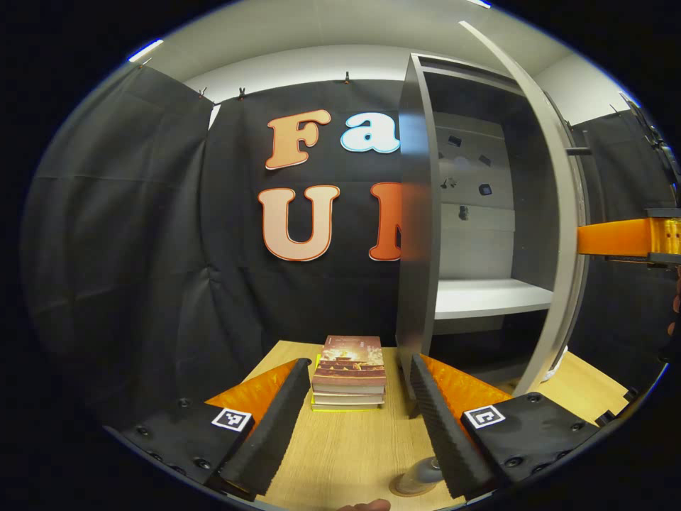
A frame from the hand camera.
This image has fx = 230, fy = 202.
the spot at pixel (x=374, y=140) depth estimate (cm): 80.3
range to the spot at pixel (x=256, y=250) (cm): 88.3
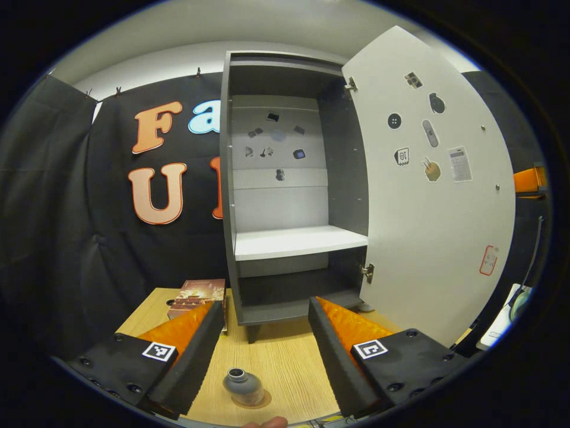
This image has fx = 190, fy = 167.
the spot at pixel (x=198, y=250) depth estimate (cm): 81.2
range to the wooden table at (x=288, y=356) (cm): 38.7
